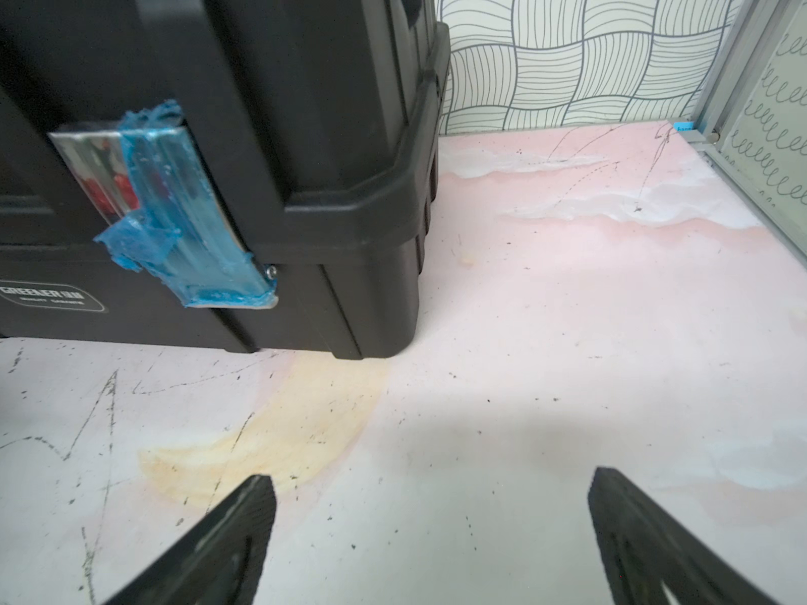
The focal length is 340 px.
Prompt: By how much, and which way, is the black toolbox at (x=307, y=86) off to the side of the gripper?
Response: 3.4 cm to the left

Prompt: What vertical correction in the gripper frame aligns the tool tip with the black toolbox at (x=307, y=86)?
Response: 9.4 cm up

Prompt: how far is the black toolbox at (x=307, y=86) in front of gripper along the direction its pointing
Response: 4.3 cm

